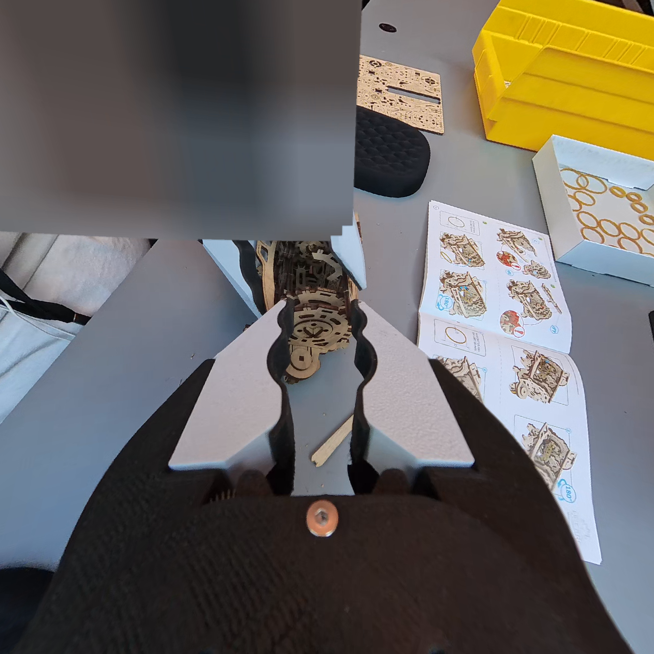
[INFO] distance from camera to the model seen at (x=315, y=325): 163 mm
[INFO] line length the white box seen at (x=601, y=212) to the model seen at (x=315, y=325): 427 mm
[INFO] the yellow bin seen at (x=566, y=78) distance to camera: 310 mm
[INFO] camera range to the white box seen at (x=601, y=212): 349 mm
